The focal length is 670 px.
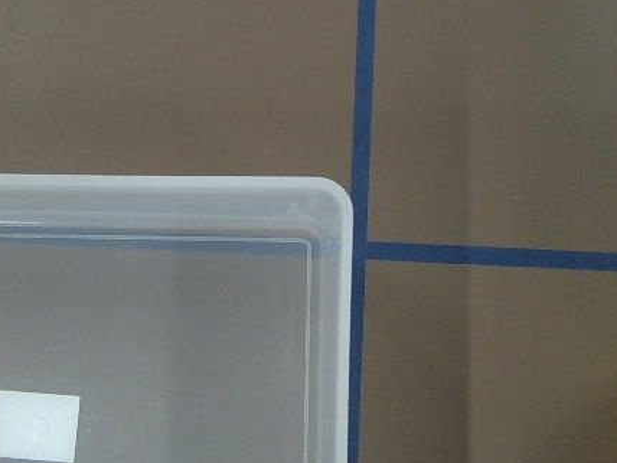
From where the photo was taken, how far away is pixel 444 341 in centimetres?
36.4

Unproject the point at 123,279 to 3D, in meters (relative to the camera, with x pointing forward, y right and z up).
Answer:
(0.367, -0.102, -0.026)

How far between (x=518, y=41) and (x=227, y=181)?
8.08 inches

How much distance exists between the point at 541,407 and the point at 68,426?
0.831 feet

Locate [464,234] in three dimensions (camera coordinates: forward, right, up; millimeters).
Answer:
(369, 85, -2)

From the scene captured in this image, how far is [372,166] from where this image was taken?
1.225ft

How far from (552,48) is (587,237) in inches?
4.23

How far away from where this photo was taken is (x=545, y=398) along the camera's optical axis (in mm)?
361

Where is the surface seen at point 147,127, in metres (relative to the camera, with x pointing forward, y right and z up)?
(0.376, -0.091, 0.059)

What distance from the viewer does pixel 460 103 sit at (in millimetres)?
377

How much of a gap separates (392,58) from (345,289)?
6.65 inches

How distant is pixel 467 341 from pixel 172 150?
19.3 cm

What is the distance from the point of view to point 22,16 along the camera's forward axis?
0.382 meters

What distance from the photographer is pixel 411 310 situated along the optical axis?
365mm

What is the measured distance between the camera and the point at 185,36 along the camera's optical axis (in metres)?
0.381

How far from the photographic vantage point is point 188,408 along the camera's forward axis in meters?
0.359

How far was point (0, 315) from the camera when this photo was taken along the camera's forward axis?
365 mm

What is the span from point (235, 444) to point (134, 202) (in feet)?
0.472
